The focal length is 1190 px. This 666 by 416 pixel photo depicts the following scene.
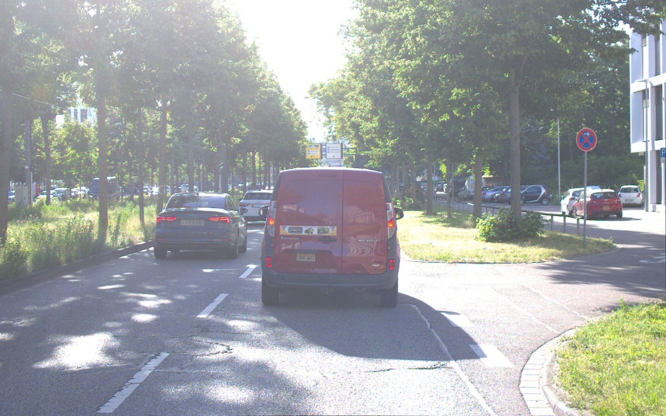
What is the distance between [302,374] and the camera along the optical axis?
31.9 feet

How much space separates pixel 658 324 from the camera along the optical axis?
487 inches

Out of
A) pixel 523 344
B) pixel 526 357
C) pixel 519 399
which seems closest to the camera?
pixel 519 399

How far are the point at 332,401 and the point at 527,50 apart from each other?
21.5 metres

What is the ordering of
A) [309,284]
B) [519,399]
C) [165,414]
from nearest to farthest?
[165,414], [519,399], [309,284]

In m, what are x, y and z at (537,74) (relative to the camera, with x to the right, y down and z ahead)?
(5.43, -3.37, 31.28)

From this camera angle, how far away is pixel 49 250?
19.9m

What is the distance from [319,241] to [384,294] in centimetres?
115

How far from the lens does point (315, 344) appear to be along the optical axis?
1157cm

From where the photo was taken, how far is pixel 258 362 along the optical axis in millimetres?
10172

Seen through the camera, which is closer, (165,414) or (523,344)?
(165,414)

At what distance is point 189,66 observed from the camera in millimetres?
32923

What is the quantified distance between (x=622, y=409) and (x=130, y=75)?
85.0ft

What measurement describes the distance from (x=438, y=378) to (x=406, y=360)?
98 centimetres

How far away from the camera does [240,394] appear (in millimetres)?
8728

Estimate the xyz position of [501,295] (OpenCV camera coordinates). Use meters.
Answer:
(2.45, 1.31, 17.04)

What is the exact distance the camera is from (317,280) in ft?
46.3

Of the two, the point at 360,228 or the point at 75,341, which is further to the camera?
the point at 360,228

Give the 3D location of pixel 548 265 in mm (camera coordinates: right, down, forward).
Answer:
(4204, 1174, 22894)

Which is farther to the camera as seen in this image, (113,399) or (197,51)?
(197,51)

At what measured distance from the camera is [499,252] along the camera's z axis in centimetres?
2526

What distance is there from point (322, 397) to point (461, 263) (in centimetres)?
1465

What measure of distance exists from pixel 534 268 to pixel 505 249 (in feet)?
17.3
